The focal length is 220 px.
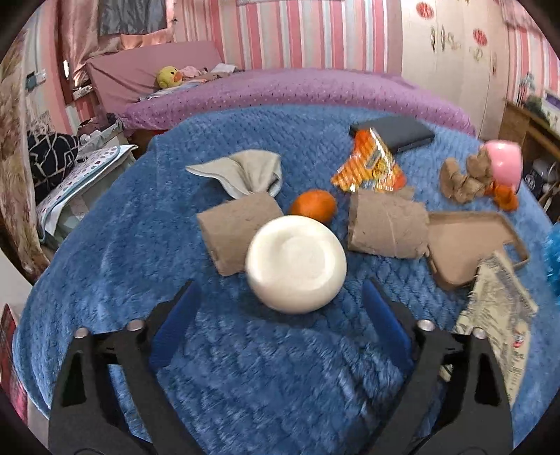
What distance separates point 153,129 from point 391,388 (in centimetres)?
139.4

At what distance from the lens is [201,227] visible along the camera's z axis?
14.2 centimetres

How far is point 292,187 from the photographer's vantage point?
0.215 metres

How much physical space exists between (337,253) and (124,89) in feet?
5.974

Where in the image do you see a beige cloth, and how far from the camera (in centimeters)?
(245, 172), 20.0 centimeters

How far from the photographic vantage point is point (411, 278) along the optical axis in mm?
128

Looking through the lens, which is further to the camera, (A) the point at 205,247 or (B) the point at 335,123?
(B) the point at 335,123

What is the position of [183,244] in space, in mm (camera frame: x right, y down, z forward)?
(-78, 18, 164)

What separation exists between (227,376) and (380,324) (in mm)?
81

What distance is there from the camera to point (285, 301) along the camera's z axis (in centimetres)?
11.4

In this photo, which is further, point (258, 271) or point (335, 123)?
point (335, 123)

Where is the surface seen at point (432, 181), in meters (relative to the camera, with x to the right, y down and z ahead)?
(0.185, -0.050, 0.212)

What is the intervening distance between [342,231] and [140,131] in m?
1.392

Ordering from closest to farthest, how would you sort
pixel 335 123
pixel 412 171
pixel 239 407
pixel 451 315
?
pixel 239 407 → pixel 451 315 → pixel 412 171 → pixel 335 123

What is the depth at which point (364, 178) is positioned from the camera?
0.648 feet

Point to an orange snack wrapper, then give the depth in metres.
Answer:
[371, 163], 0.205 metres

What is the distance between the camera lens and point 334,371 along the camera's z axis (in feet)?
0.285

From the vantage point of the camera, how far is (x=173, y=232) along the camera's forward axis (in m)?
0.175

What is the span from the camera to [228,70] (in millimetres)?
2166
